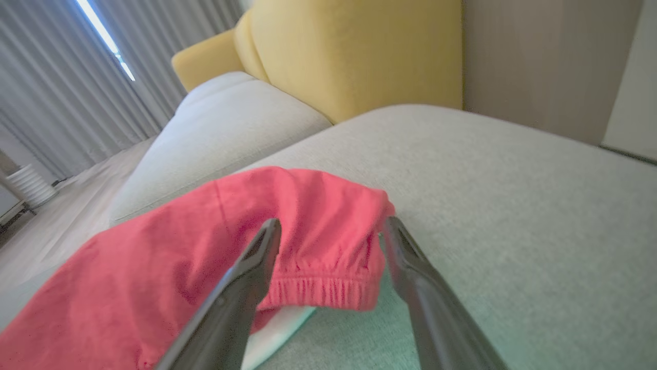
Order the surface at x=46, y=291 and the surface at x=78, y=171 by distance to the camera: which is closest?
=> The surface at x=46, y=291
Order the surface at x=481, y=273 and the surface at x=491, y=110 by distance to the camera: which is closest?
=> The surface at x=481, y=273
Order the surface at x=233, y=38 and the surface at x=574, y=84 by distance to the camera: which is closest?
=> The surface at x=574, y=84
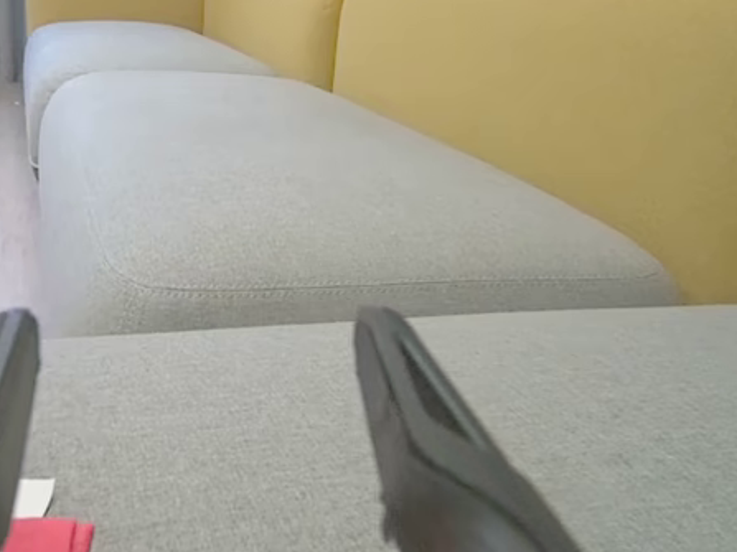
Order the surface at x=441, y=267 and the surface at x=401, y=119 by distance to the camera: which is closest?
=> The surface at x=441, y=267
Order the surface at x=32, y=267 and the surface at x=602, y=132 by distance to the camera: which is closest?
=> The surface at x=602, y=132
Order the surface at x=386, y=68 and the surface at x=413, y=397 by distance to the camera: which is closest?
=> The surface at x=413, y=397
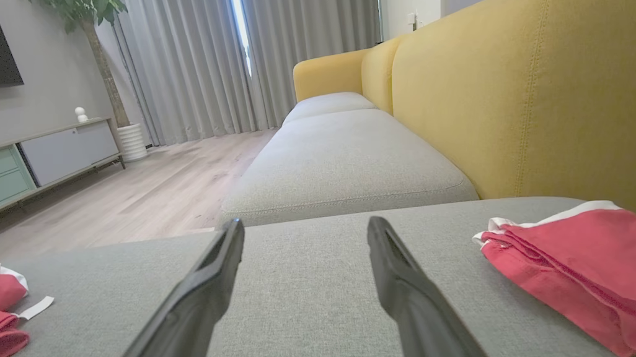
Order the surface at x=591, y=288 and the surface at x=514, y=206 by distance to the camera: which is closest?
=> The surface at x=591, y=288
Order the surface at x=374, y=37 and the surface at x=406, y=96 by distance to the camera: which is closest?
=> The surface at x=406, y=96
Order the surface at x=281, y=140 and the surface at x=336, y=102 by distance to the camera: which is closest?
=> The surface at x=281, y=140
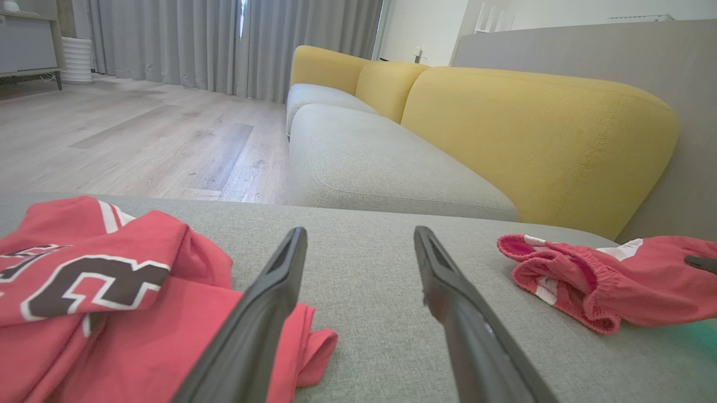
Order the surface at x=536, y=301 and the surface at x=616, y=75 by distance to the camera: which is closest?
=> The surface at x=536, y=301
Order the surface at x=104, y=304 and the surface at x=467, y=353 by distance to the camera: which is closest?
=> The surface at x=467, y=353
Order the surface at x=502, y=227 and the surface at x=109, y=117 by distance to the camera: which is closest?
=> The surface at x=502, y=227
